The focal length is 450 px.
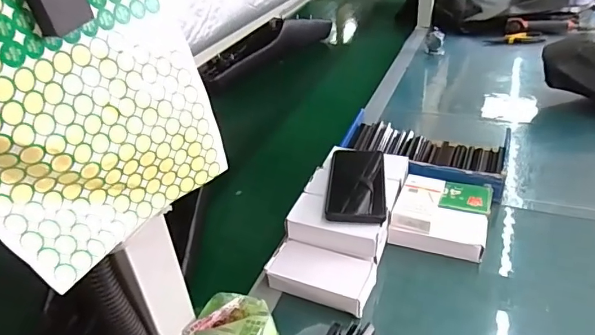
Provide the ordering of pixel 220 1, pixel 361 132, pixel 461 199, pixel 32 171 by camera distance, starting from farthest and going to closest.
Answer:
1. pixel 361 132
2. pixel 461 199
3. pixel 220 1
4. pixel 32 171

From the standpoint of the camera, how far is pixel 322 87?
1.20m

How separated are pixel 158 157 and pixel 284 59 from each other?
1026 millimetres

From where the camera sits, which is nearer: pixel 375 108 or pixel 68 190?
pixel 68 190

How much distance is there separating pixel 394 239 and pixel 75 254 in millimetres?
462

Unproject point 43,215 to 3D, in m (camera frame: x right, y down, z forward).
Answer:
(-0.133, 0.025, 0.234)

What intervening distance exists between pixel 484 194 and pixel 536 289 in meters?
0.15

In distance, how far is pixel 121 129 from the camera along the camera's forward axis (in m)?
0.25

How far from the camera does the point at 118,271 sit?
0.979ft

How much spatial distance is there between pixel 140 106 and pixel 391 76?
96.3 cm

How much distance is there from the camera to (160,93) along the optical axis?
0.27 m

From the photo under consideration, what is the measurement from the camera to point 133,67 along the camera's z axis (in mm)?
256

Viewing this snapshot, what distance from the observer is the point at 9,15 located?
19.4 centimetres

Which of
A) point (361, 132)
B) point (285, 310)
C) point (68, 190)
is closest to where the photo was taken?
point (68, 190)

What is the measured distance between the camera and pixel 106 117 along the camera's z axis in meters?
0.24

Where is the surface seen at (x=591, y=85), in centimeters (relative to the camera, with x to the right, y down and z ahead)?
(58.9, -16.4, 89.4)

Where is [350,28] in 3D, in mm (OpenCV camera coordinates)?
(326, -849, 2734)

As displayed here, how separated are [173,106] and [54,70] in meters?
0.07

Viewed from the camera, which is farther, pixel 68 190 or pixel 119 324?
pixel 119 324

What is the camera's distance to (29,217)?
228 mm

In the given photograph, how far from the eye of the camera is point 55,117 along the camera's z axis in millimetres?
221

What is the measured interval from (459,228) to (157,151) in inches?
17.55
